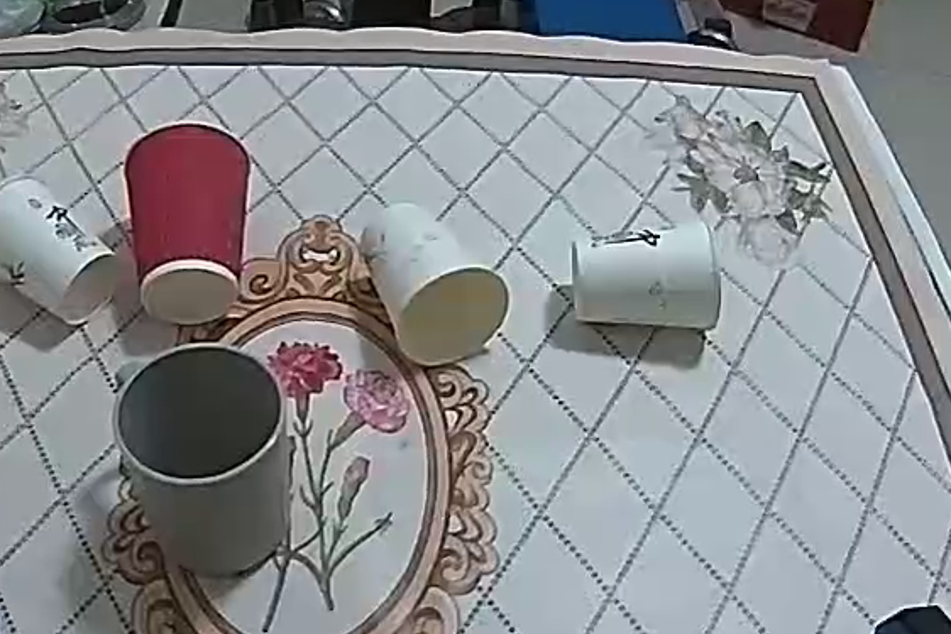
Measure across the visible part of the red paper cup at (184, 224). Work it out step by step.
Real size: about 7.4 cm
Opposite edges: (129, 224), (246, 224)
Size in the image = 246 - 129 = 117 px
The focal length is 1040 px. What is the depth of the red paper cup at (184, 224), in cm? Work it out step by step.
Depth = focal length * real size / size in the image = 1040 * 7.4 / 117 = 65.8 cm
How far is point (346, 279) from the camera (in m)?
0.688
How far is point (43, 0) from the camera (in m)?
1.397
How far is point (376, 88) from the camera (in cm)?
83.4
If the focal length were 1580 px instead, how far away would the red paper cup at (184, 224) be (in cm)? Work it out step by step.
Depth = focal length * real size / size in the image = 1580 * 7.4 / 117 = 99.9 cm
